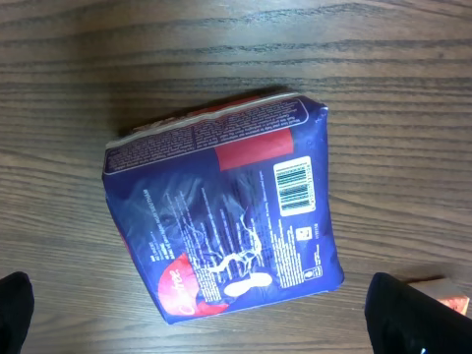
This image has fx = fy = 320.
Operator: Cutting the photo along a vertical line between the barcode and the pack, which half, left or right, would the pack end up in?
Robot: left
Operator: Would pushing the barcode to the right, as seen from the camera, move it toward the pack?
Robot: no
